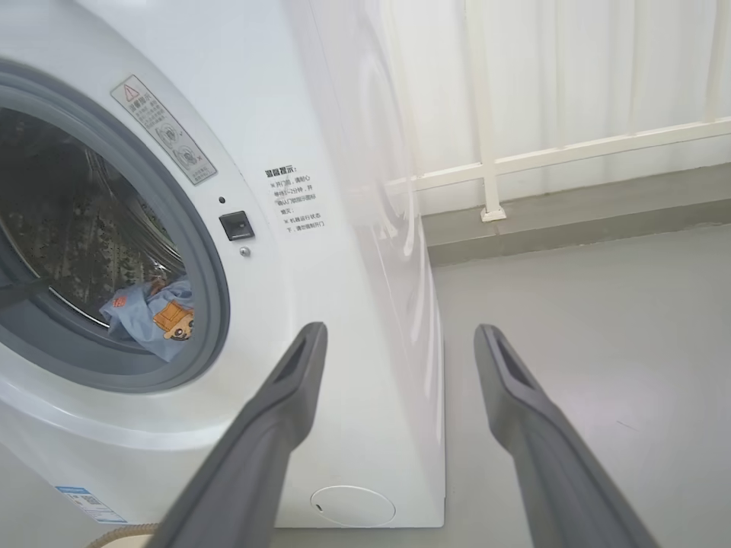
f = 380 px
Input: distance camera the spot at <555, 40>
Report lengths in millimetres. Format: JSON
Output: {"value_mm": 817}
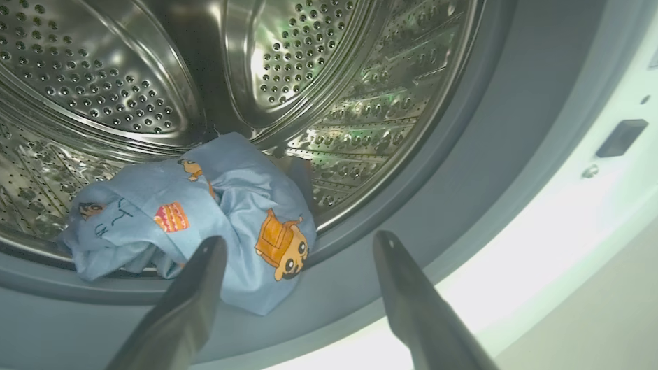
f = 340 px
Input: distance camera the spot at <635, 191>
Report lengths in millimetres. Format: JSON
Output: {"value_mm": 188}
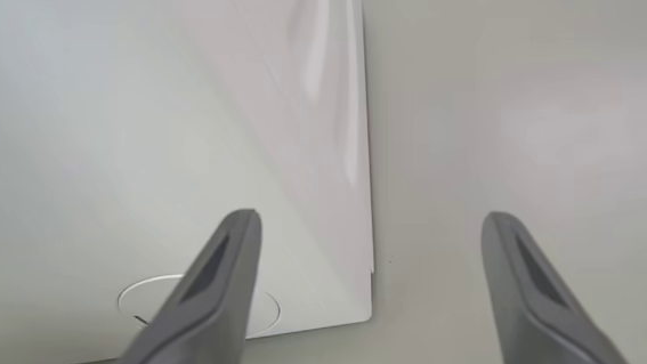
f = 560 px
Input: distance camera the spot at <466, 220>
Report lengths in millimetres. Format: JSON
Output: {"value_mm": 448}
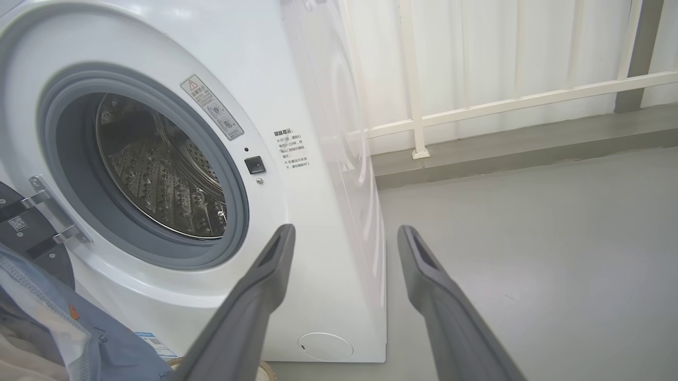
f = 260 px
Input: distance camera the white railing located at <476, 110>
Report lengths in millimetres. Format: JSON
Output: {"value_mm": 963}
